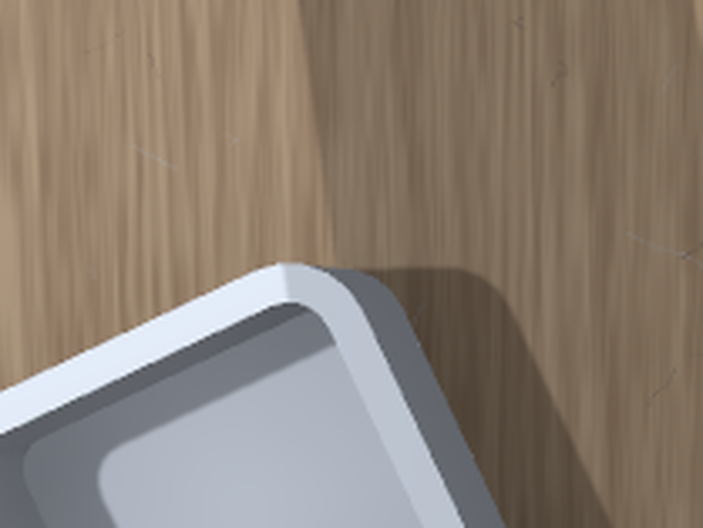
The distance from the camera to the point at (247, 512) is 25.7 cm.
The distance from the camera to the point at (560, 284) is 25.0 cm.
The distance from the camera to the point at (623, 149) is 24.8 cm.
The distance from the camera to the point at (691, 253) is 24.5 cm.
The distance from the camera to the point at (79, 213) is 26.7 cm.
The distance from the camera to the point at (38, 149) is 26.9 cm.
